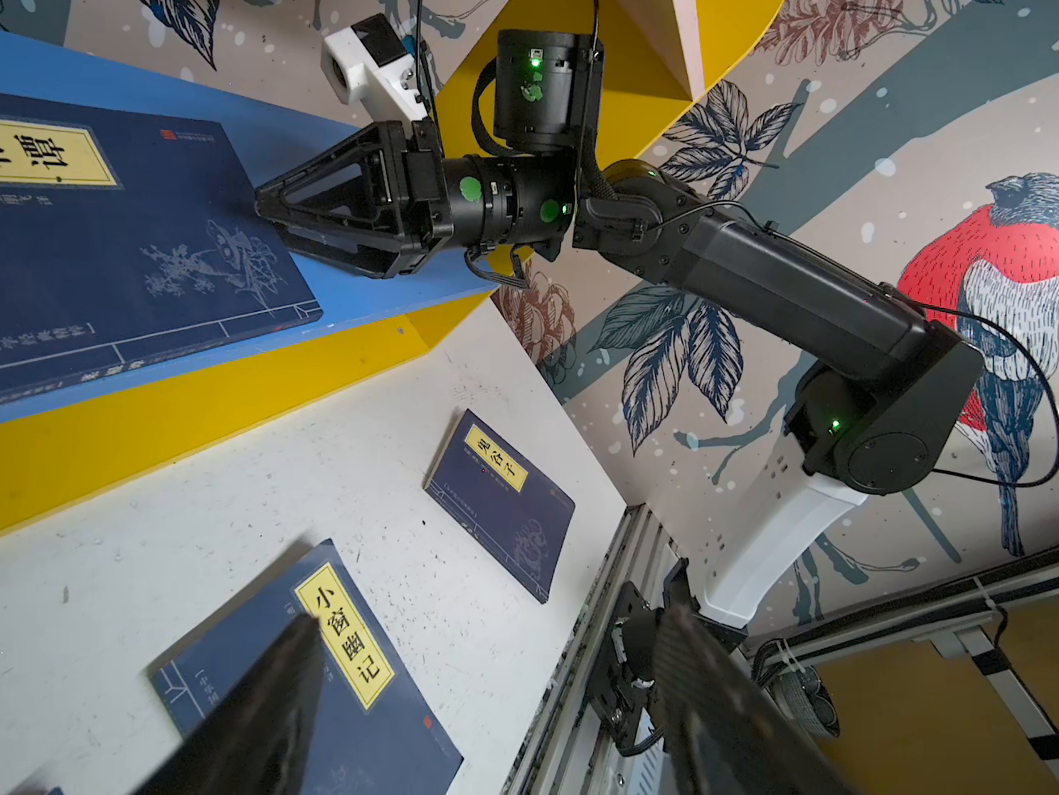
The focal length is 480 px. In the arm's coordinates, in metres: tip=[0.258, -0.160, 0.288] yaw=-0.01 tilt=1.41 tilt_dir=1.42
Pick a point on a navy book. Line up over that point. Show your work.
Navy book: pixel (43, 245)
Going straight down, the gripper lands: below the image
Offset right in the image ≈ -0.140 m
Offset up in the image ≈ 0.144 m
Image right, in the arm's axes = (cos(yaw), sin(yaw)) = (cos(-0.01), sin(-0.01)) = (1.000, -0.010)
Image up, in the arm's axes = (-sin(yaw), cos(yaw)) = (0.010, 1.000)
Move = offset right × image right + offset up × image up = -0.140 × (1.000, -0.010) + 0.144 × (0.010, 1.000) = (-0.139, 0.145) m
New position = tip + move = (0.258, -0.160) + (-0.139, 0.145) = (0.119, -0.015) m
Distance to move = √((-0.139)² + 0.145²) = 0.201 m
Lined up to begin with (within 0.02 m)? 0.201 ≥ 0.02, so no
